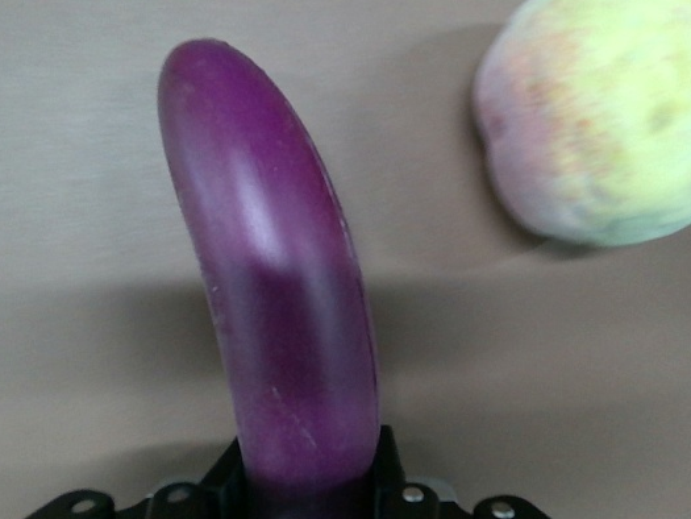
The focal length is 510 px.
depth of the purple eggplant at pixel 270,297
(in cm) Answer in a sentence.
The estimated depth of the purple eggplant at pixel 270,297 from the camera is 10.9 cm.
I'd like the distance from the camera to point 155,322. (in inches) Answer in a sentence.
The z-distance from the camera to point 155,322 is 6.1 in.
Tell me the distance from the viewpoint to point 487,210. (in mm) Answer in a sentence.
Looking through the camera, point 487,210 is about 174 mm away.
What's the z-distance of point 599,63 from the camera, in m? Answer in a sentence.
Seen from the camera, point 599,63 lies at a depth of 0.120 m.
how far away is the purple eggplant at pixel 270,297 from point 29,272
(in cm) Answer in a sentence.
The distance separating point 29,272 and the purple eggplant at pixel 270,297 is roughly 8.3 cm.
